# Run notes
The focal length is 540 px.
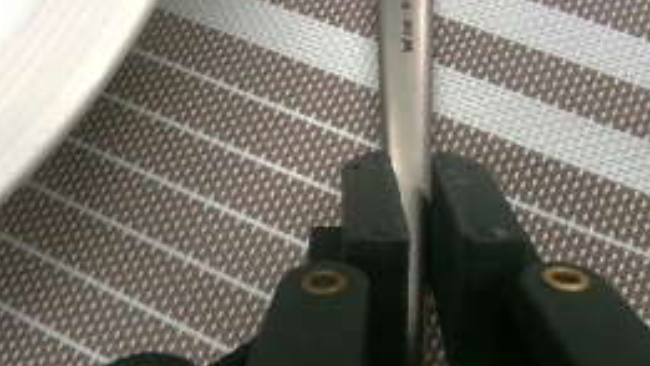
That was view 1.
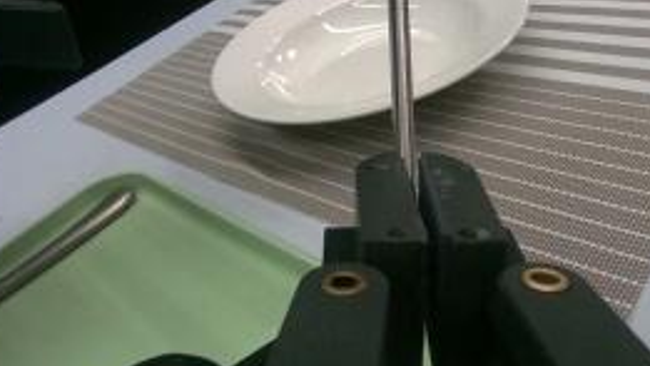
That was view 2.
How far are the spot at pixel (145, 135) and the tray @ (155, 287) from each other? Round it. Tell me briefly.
Roughly 17cm.
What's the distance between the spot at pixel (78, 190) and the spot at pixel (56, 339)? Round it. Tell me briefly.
Roughly 14cm in a straight line.
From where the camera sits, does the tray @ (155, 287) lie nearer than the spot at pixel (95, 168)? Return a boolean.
true
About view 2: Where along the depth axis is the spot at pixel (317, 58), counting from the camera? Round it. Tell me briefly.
I'd estimate 41cm.
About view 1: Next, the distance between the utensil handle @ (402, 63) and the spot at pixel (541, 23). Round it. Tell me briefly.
That's roughly 4cm.
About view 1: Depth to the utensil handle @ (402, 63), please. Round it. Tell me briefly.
Around 11cm.
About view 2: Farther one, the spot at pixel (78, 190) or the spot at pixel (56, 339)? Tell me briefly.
That's the spot at pixel (78, 190).
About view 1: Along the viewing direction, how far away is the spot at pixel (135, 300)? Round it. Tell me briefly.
It's roughly 11cm from the lens.
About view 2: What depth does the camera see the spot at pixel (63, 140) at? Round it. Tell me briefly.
It's roughly 45cm from the lens.
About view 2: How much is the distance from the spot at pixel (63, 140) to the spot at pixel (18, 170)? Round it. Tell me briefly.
Estimated: 4cm.
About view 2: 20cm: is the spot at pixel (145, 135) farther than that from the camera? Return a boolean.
true
